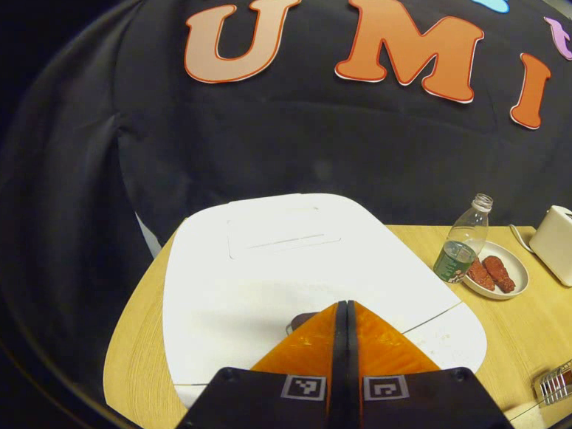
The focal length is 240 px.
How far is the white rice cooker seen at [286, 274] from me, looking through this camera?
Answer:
20.8 cm
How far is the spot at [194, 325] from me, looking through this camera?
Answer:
16.0 cm
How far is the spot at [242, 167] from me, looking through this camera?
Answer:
62.0 cm
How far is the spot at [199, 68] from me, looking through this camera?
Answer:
47.9 cm
